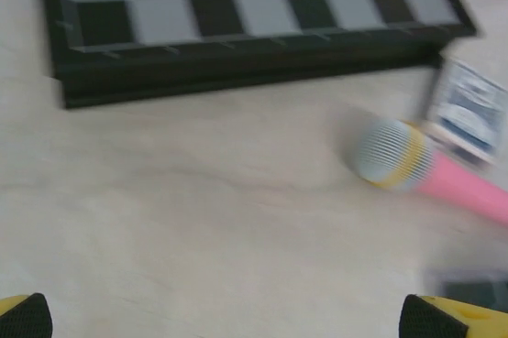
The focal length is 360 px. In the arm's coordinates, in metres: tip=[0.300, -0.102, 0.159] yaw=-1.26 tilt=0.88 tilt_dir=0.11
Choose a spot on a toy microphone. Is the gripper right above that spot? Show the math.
Toy microphone: pixel (429, 165)
Spot straight below the gripper: (169, 324)
Offset right in the image ≈ 0.173 m
Offset up in the image ≈ 0.104 m
Image right, in the arm's axes = (cos(yaw), sin(yaw)) = (cos(-1.26), sin(-1.26)) = (0.306, -0.952)
Image up, in the arm's axes = (-sin(yaw), cos(yaw)) = (0.952, 0.306)
Move = offset right × image right + offset up × image up = 0.173 × (0.306, -0.952) + 0.104 × (0.952, 0.306) = (0.152, -0.133) m
Goal = tip + move = (0.300, -0.102) + (0.152, -0.133) = (0.452, -0.235) m
Length of the move = √(0.152² + (-0.133)²) = 0.202 m
Lined up (within 0.02 m)? 0.202 ≥ 0.02, so no
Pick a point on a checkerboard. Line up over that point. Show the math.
Checkerboard: pixel (237, 14)
Spot straight below the gripper: (169, 324)
Offset right in the image ≈ 0.034 m
Offset up in the image ≈ 0.214 m
Image right, in the arm's axes = (cos(yaw), sin(yaw)) = (cos(-1.26), sin(-1.26)) = (0.306, -0.952)
Image up, in the arm's axes = (-sin(yaw), cos(yaw)) = (0.952, 0.306)
Move = offset right × image right + offset up × image up = 0.034 × (0.306, -0.952) + 0.214 × (0.952, 0.306) = (0.214, 0.033) m
Goal = tip + move = (0.300, -0.102) + (0.214, 0.033) = (0.514, -0.069) m
Length of the move = √(0.214² + 0.033²) = 0.217 m
Lined up before the move (within 0.02 m)? 0.217 ≥ 0.02, so no
